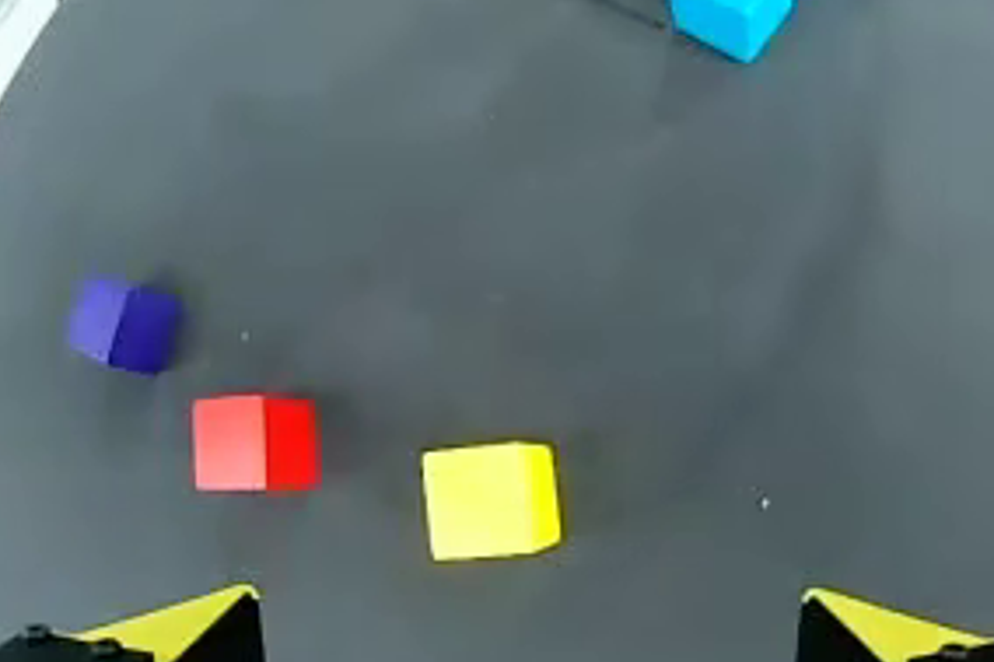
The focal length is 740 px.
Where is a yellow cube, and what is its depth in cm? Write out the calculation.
Location: (491, 502)
Opposite edges: (487, 447), (498, 558)
Size in pixels = sqrt((498 - 487)^2 + (558 - 447)^2) = 112 px
True size ≈ 3.0 cm
Distance from the camera = focal length * true size / size in pixels = 740 * 3.0 / 112 = 19.8 cm
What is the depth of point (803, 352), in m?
0.206
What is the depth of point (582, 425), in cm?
22.0
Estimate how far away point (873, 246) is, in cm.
20.5
